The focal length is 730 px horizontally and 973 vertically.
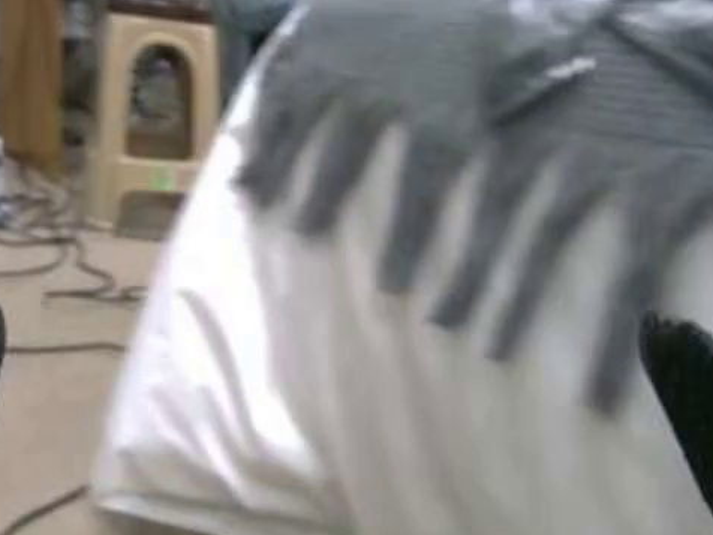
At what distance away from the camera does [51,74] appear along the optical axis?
1.817m

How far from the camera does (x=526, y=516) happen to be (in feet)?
1.137

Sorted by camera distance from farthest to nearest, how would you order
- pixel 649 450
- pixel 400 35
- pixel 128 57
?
pixel 128 57
pixel 400 35
pixel 649 450

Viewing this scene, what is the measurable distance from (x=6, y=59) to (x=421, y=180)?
5.848ft

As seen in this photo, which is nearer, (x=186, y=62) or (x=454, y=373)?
(x=454, y=373)

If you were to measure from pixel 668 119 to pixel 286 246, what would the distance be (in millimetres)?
224

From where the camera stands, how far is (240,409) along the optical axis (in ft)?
1.436

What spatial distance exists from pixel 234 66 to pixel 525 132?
1648 millimetres

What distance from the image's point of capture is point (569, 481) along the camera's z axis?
1.092 ft

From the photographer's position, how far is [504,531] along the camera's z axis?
14.00 inches

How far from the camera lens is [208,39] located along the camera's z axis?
164.4 cm

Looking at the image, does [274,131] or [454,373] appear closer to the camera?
[454,373]

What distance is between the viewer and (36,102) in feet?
6.020

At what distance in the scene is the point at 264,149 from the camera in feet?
1.607

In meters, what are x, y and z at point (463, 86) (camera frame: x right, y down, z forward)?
(0.054, -0.072, 0.399)

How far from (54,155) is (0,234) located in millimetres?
442

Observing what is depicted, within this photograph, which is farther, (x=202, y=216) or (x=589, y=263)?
(x=202, y=216)

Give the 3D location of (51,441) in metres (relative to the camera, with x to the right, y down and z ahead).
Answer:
(-0.399, 0.170, 0.902)

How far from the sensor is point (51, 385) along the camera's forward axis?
39.89 inches

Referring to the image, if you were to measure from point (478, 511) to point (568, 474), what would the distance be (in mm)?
49

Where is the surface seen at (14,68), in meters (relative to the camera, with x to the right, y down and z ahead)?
(-0.910, -0.399, 1.839)

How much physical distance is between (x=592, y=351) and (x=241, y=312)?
0.215m

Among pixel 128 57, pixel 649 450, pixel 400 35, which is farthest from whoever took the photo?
pixel 128 57
